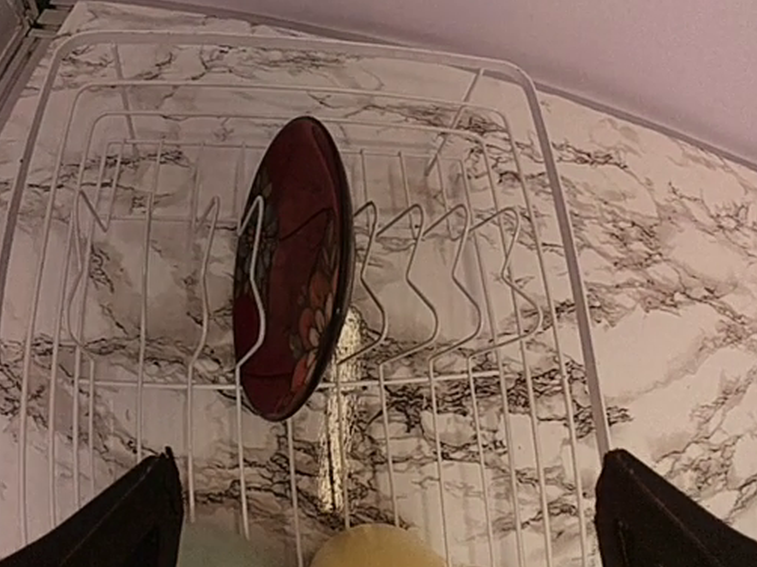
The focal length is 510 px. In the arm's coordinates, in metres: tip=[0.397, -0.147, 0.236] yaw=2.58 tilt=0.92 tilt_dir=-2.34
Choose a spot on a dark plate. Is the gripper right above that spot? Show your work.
Dark plate: at (306, 245)
Where the gripper would land: (294, 466)
Gap right in the image ~ -0.008 m (measured in the arm's xy plane; from this camera angle, the point appears right of the landing spot)
Gap up in the image ~ 0.098 m
Image right, in the arm's axes = (cos(yaw), sin(yaw)) = (cos(2.58), sin(2.58)) = (-0.846, 0.533)
Image up, in the arm's axes = (-sin(yaw), cos(yaw)) = (-0.533, -0.846)
Move = gap right * image right + gap up * image up = -0.008 * (-0.846, 0.533) + 0.098 * (-0.533, -0.846) = (-0.045, -0.087) m
Target = tip + move = (0.397, -0.147) + (-0.045, -0.087) = (0.352, -0.234) m
Length of the move = sqrt((-0.045)**2 + (-0.087)**2) = 0.098 m
Lined up (within 0.02 m)? 0.098 >= 0.02, so no
